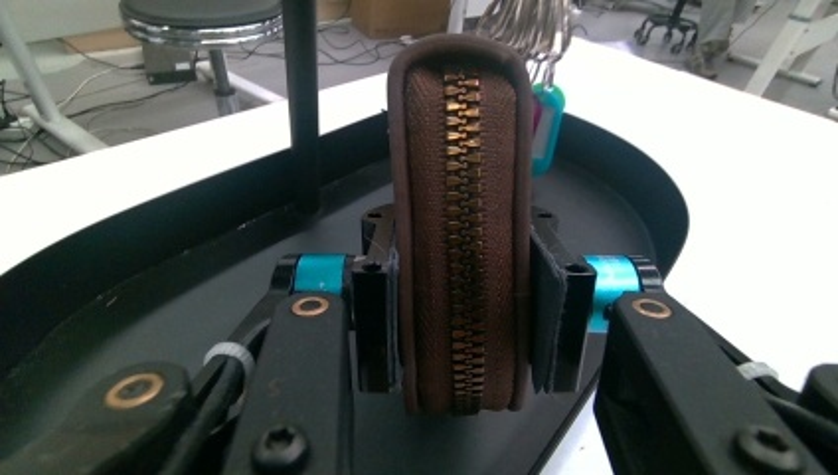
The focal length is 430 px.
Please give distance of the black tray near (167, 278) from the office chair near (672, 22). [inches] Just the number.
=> 133.7
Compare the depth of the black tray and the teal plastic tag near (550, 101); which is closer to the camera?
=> black tray
